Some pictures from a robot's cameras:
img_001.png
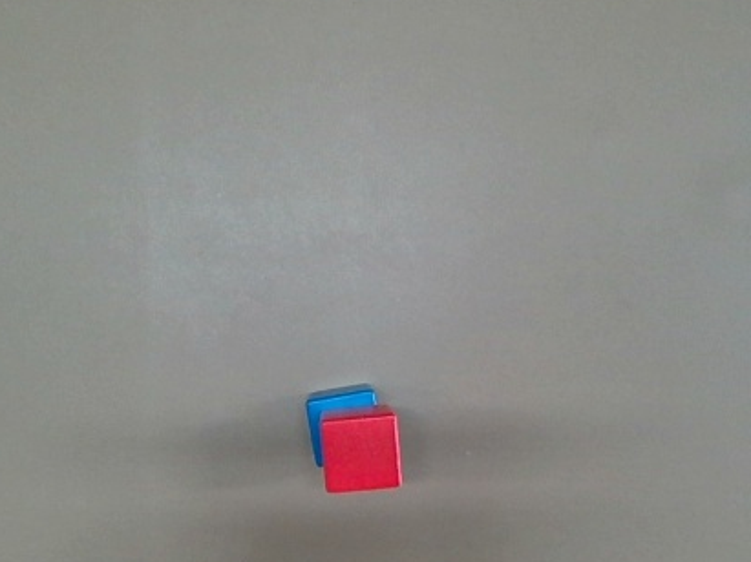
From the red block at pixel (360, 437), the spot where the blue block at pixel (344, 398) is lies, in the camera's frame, 1.1 cm left, 2.3 cm up and 5.4 cm forward.
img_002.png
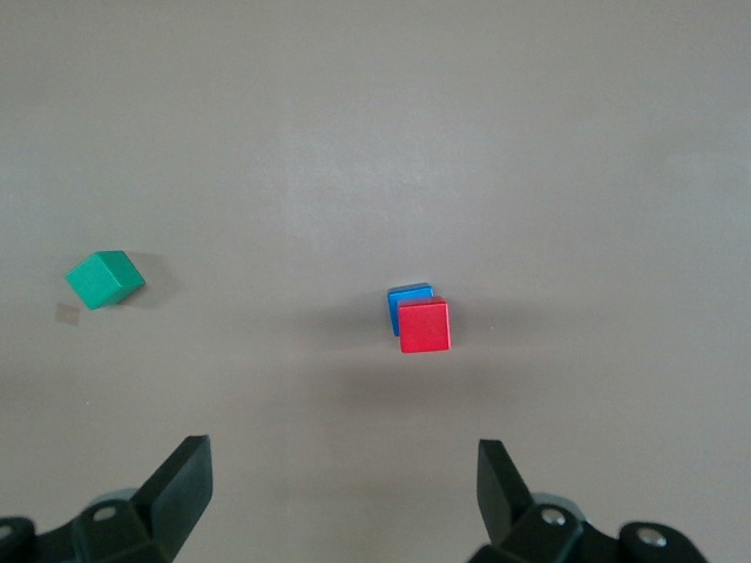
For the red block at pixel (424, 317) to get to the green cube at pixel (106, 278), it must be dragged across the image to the left.
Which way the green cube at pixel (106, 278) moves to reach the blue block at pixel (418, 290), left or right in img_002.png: right.
